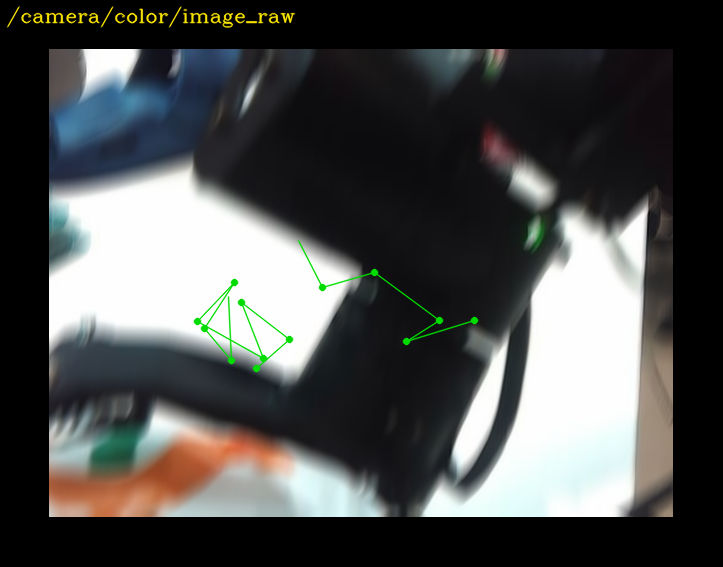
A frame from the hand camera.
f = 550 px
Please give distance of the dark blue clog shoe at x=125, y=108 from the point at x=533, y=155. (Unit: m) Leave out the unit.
0.553
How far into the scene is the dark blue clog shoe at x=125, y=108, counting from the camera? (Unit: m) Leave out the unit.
0.598
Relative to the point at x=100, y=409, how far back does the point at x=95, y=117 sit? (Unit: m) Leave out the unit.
0.432
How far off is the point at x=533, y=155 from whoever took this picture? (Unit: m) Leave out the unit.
0.150
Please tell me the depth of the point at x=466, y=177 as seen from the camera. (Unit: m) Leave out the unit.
0.146
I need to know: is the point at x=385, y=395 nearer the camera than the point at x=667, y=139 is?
No
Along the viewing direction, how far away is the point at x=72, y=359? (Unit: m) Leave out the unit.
0.164
